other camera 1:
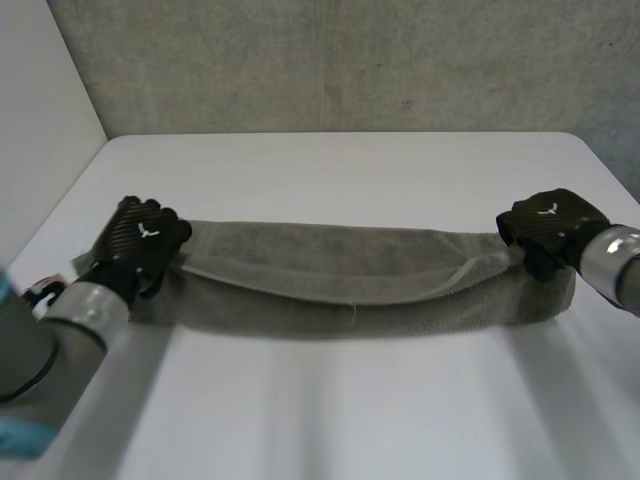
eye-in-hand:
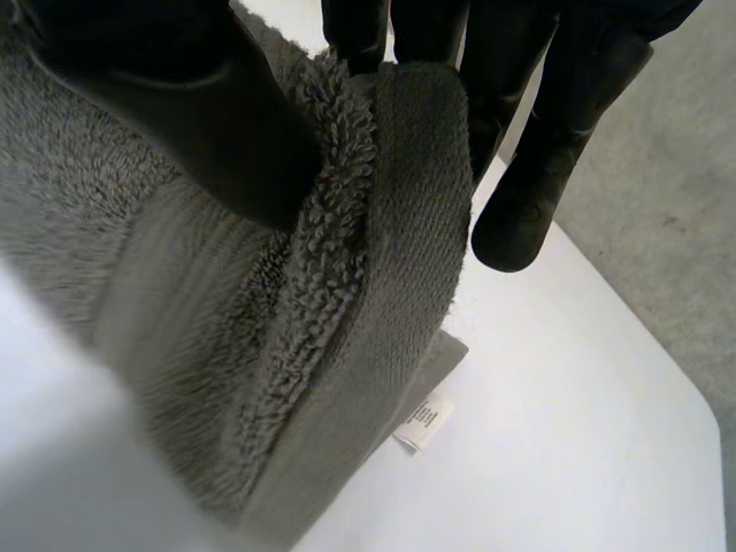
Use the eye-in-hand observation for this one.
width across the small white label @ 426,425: 0.018 m
